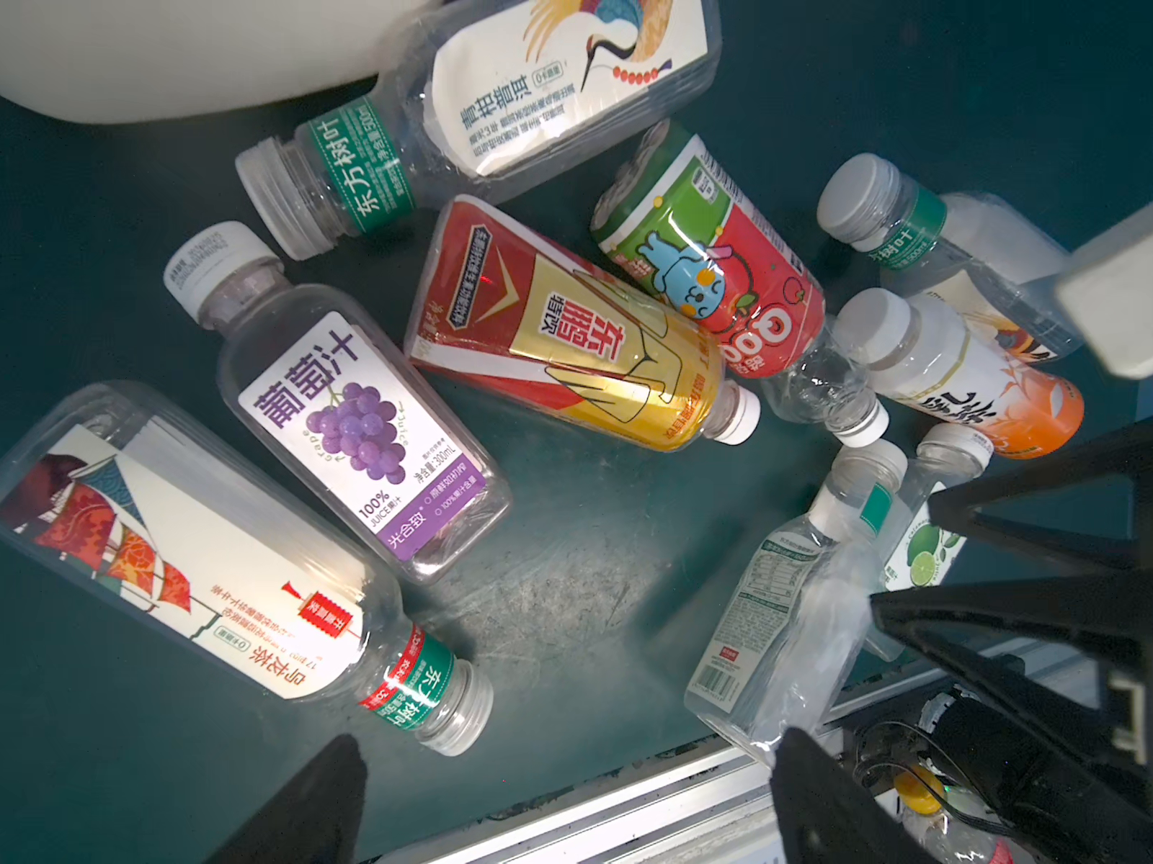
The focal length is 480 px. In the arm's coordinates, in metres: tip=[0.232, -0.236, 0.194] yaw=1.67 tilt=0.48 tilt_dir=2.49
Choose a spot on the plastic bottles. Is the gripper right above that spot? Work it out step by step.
Plastic bottles: at (558, 336)
Where the gripper would land: (466, 534)
Offset right in the image ≈ 0.037 m
Offset up in the image ≈ 0.084 m
Image right, in the arm's axes = (cos(yaw), sin(yaw)) = (cos(1.67), sin(1.67)) = (-0.099, 0.995)
Image up, in the arm's axes = (-sin(yaw), cos(yaw)) = (-0.995, -0.099)
Move = offset right × image right + offset up × image up = 0.037 × (-0.099, 0.995) + 0.084 × (-0.995, -0.099) = (-0.087, 0.028) m
New position = tip + move = (0.232, -0.236) + (-0.087, 0.028) = (0.145, -0.208) m
Length of the move = √((-0.087)² + 0.028²) = 0.091 m
Lined up (within 0.02 m)? 0.091 ≥ 0.02, so no
